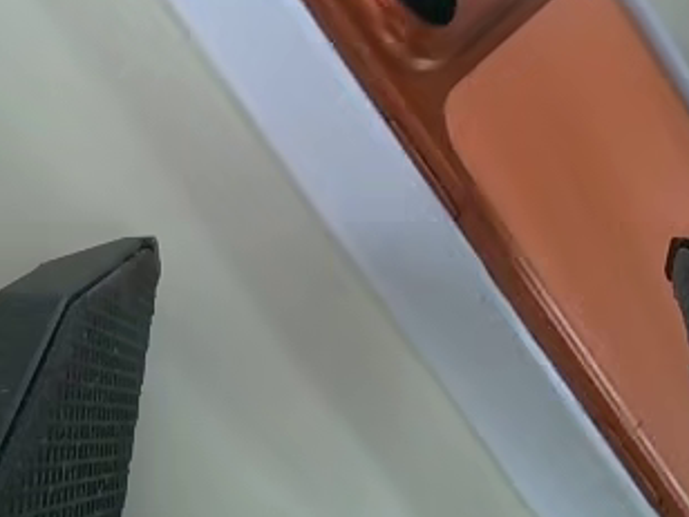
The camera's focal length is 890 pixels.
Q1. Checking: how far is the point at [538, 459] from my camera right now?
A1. Measured from the camera, the point at [538, 459] is 0.14m away.

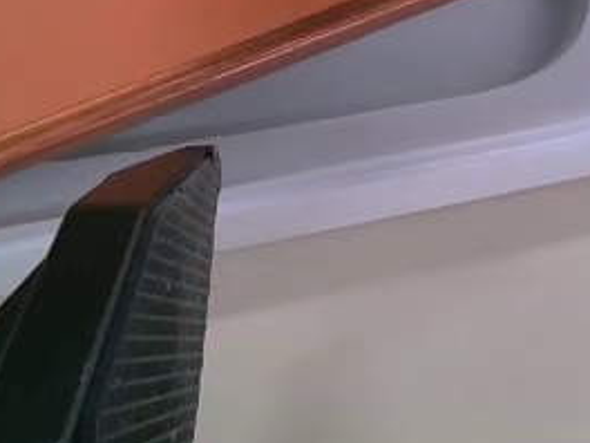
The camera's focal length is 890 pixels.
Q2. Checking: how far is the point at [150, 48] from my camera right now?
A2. Measured from the camera, the point at [150, 48] is 0.12m away.

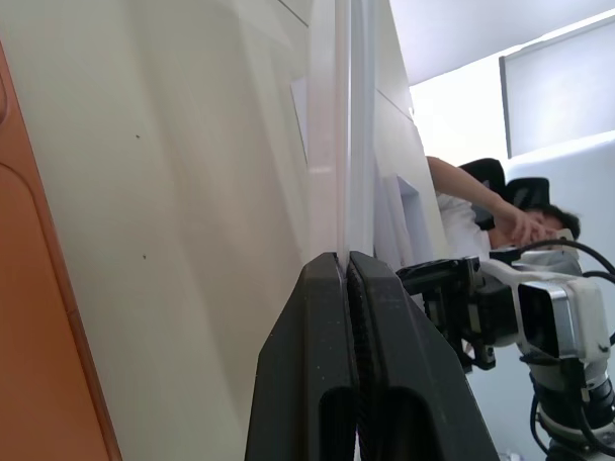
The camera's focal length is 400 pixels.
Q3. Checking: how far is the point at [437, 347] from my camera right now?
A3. Measured from the camera, the point at [437, 347] is 0.06m away.

